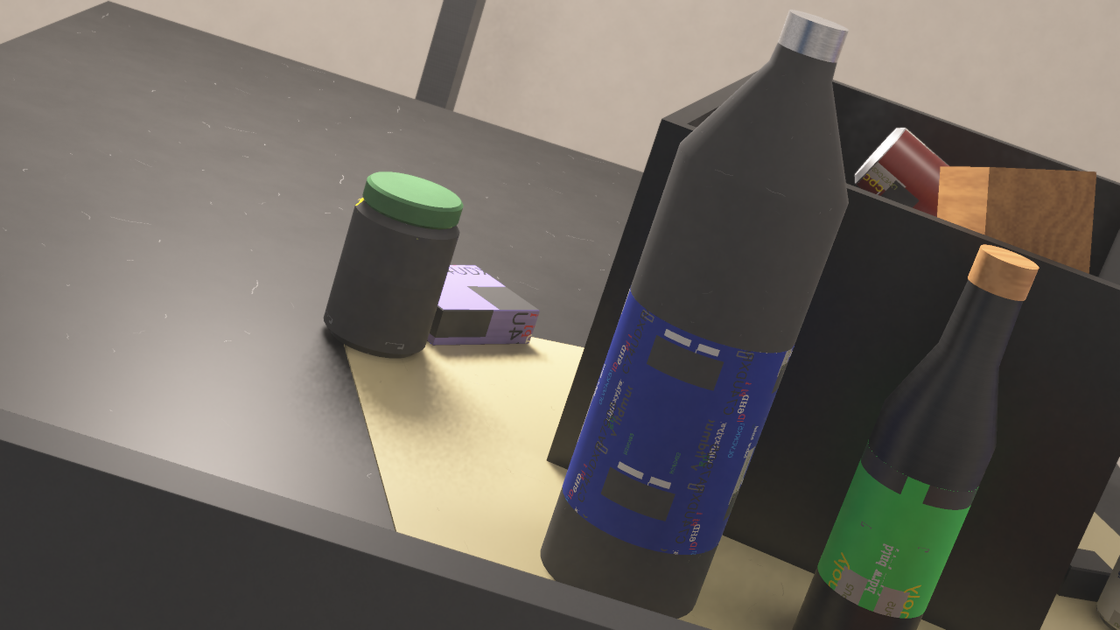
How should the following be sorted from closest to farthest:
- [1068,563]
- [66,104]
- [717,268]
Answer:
[717,268] < [1068,563] < [66,104]

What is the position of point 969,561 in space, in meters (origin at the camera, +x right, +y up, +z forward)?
(0.232, -0.140, 0.937)

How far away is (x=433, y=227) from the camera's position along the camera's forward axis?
3.427ft

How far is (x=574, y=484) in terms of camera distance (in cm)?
85.3

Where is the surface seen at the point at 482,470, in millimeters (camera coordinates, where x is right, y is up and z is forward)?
(-45, -90, 958)

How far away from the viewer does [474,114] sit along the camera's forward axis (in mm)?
4088

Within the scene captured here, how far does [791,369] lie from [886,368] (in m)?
0.054

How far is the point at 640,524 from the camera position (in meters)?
0.830

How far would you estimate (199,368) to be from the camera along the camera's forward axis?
3.189 feet

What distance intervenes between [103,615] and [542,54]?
3604 mm

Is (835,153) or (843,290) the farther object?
(843,290)

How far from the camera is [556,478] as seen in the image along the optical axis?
0.980m

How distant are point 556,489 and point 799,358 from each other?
0.160 meters

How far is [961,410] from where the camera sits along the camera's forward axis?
2.680 ft

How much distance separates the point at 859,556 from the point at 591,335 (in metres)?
0.216

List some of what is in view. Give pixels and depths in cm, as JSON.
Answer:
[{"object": "bottle", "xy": [921, 465], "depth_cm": 82.2}]

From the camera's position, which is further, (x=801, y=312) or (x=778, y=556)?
(x=778, y=556)

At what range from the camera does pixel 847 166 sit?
129.4 cm
